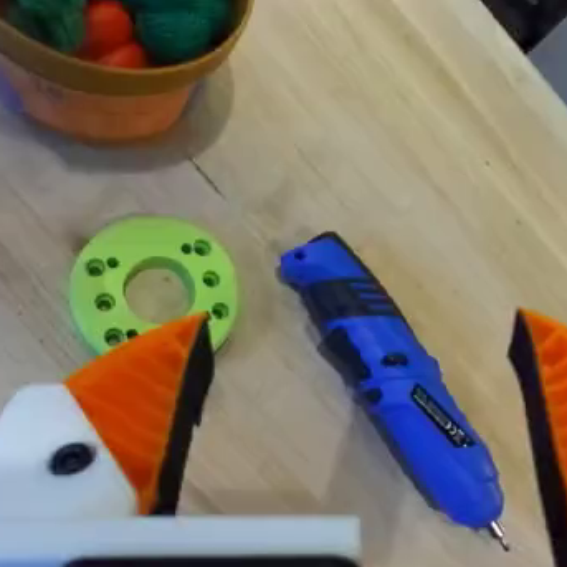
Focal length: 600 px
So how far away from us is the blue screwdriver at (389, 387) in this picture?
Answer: About 354 mm.
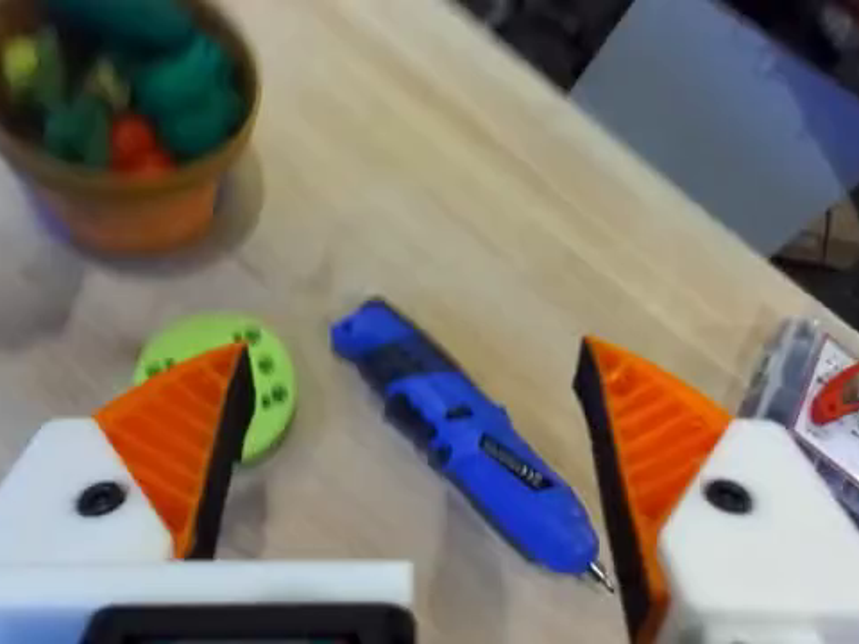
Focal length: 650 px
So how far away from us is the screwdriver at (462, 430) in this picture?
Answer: About 384 mm.
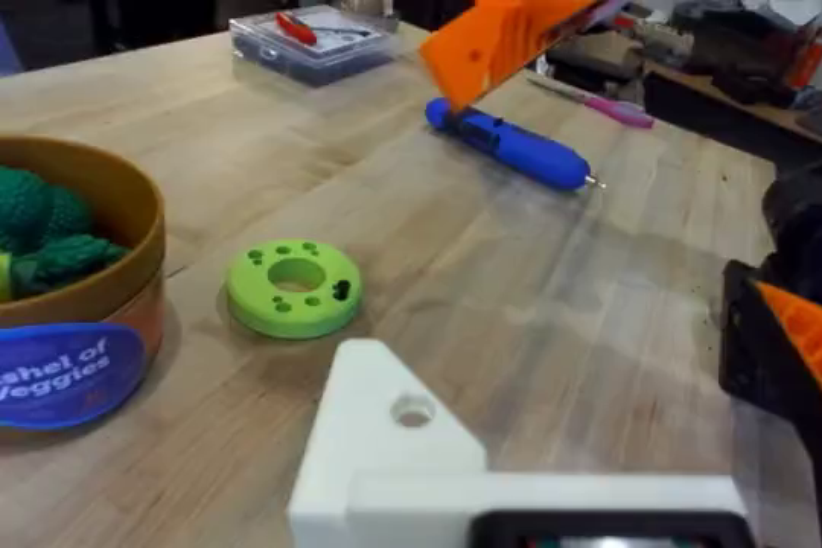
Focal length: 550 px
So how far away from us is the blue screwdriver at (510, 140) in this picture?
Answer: About 613 mm.
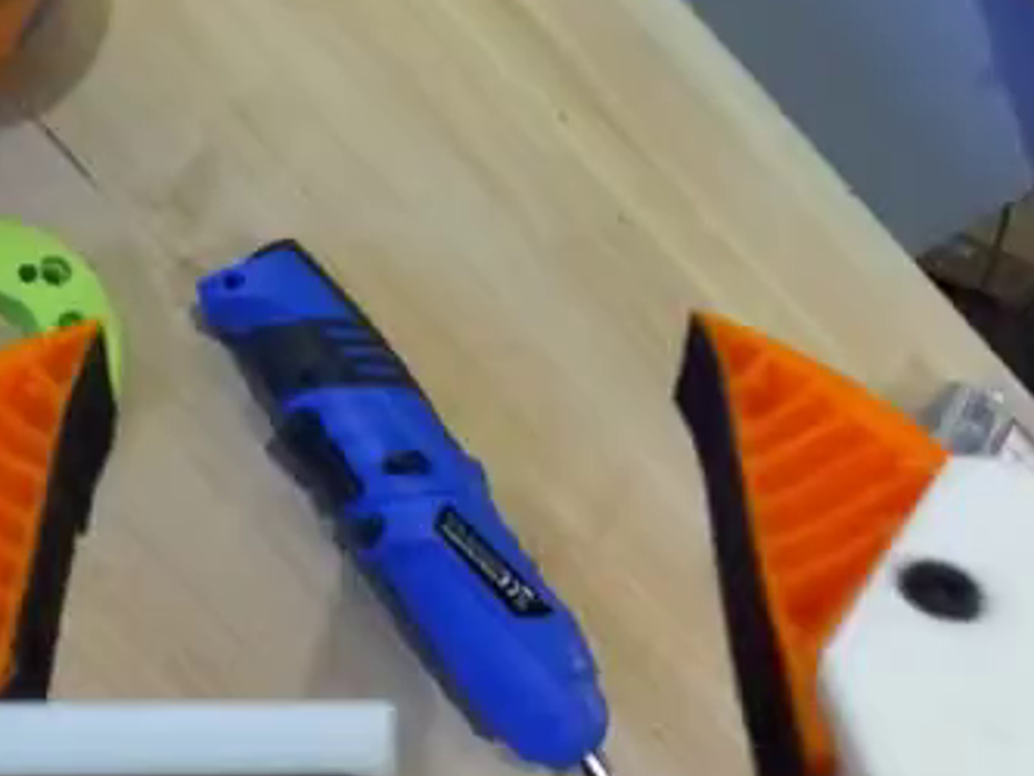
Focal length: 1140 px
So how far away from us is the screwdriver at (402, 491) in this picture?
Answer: About 373 mm.
